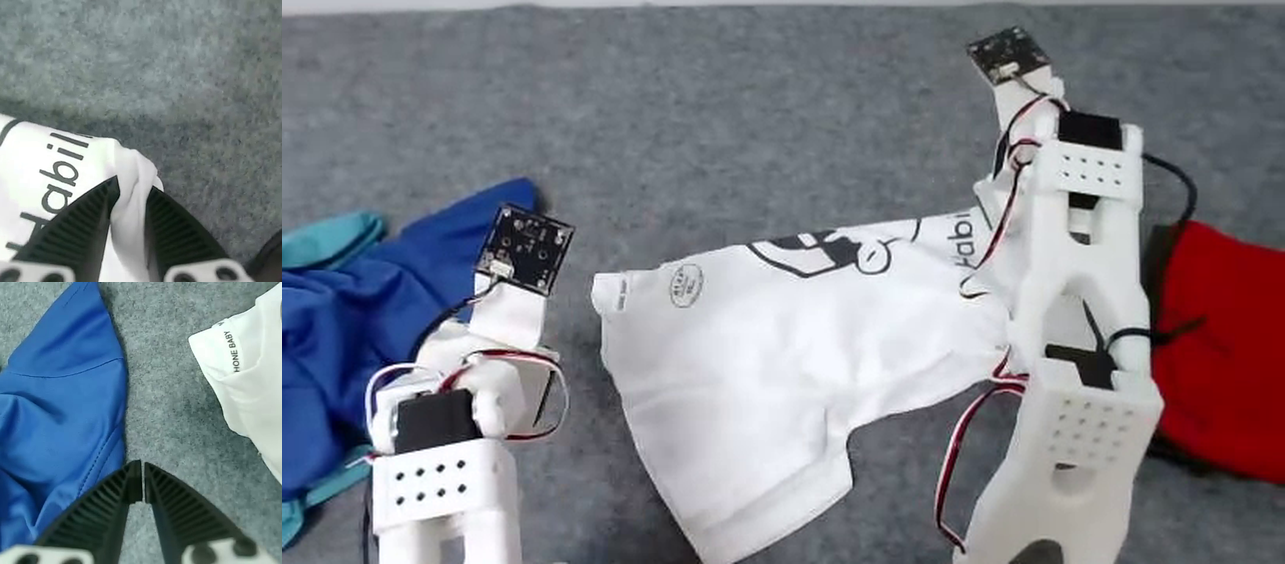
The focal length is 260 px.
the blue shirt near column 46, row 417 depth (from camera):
7.9 inches
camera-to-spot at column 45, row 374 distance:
8.8 inches
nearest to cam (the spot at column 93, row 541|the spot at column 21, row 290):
the spot at column 93, row 541
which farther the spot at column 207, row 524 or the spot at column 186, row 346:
the spot at column 186, row 346
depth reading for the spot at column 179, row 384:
7.7 inches
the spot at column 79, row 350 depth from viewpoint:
8.5 inches
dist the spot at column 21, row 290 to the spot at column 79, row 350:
3.8 inches
